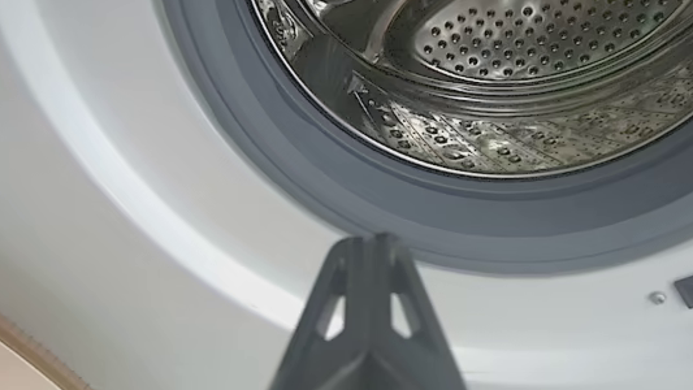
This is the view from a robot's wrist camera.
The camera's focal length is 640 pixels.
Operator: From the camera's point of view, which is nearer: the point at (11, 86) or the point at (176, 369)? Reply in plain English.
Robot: It looks like the point at (11, 86) is nearer.
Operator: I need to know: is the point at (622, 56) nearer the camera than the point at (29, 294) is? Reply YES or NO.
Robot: NO
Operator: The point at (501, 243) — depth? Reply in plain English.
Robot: About 14.5 inches.
